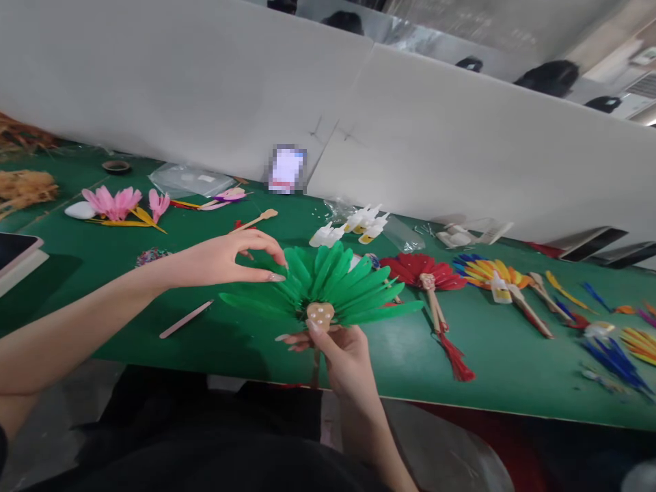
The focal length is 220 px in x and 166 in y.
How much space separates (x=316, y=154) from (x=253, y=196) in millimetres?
215

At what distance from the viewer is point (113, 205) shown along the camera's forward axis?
0.374 metres

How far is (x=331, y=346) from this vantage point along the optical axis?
0.760 ft

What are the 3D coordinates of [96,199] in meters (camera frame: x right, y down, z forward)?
(-0.471, -0.128, 0.360)

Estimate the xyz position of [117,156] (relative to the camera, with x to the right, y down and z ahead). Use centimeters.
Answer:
(-56.7, -32.3, 48.4)

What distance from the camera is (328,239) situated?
0.492 metres

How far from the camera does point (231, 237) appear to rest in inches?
7.70

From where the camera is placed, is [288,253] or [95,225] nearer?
[288,253]

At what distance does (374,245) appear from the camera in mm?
618

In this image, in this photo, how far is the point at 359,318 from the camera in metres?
0.254

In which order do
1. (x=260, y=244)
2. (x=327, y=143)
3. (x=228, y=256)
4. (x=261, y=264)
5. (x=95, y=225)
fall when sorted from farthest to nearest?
(x=327, y=143) > (x=95, y=225) > (x=261, y=264) > (x=260, y=244) > (x=228, y=256)

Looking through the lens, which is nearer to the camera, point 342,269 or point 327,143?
point 342,269

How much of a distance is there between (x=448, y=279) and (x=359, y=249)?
21.4 centimetres

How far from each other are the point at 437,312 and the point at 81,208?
778 mm

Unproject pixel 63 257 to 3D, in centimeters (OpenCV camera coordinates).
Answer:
(-45.4, 2.7, 29.4)

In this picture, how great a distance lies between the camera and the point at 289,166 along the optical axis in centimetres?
55.6

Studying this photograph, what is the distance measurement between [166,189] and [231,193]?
156 mm

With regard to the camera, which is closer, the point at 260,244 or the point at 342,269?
the point at 260,244

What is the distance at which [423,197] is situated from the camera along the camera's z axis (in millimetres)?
689

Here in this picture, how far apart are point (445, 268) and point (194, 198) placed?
0.658 meters

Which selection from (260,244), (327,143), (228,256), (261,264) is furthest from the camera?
(327,143)

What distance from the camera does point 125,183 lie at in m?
0.453

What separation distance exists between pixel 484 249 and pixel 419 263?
35.6 cm
